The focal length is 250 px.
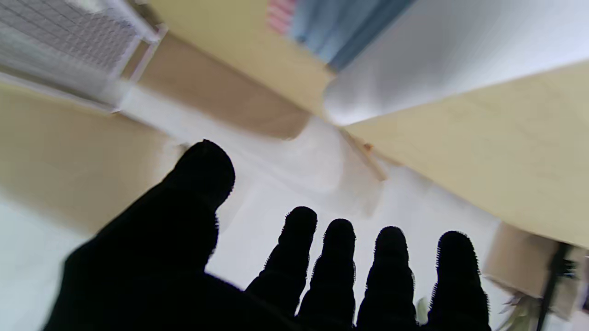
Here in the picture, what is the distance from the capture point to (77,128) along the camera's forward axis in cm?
43.0

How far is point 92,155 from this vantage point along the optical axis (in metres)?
0.433

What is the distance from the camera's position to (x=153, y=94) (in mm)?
443

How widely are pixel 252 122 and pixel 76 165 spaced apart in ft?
1.020

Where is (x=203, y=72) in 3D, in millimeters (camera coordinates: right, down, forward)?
(-174, -171, 453)

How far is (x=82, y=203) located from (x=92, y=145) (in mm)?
104

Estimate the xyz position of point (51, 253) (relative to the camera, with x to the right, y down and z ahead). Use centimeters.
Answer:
(-44.1, 15.3, 44.0)

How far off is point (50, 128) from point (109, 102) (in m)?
0.105

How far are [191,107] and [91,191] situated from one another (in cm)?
22.4

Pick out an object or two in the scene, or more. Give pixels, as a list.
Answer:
- roll (437, 55)

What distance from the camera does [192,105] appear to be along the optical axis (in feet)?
1.493

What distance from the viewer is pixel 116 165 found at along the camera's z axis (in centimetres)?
44.1

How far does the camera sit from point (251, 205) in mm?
488

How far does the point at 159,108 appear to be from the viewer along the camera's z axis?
44.8cm

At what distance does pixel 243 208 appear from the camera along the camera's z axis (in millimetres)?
486
